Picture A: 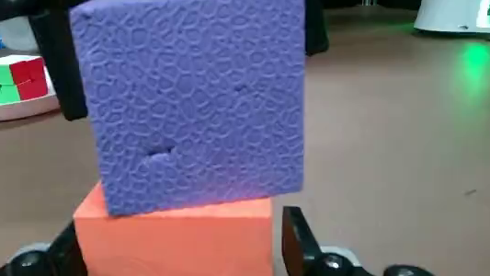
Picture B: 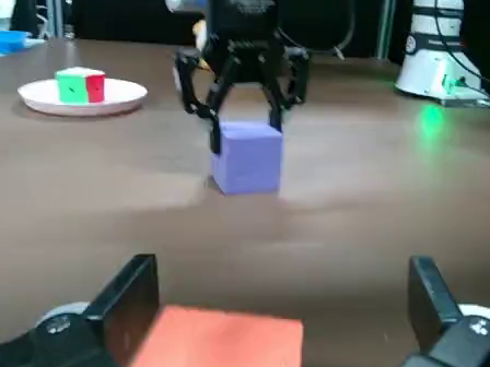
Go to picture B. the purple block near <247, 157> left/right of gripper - Left.
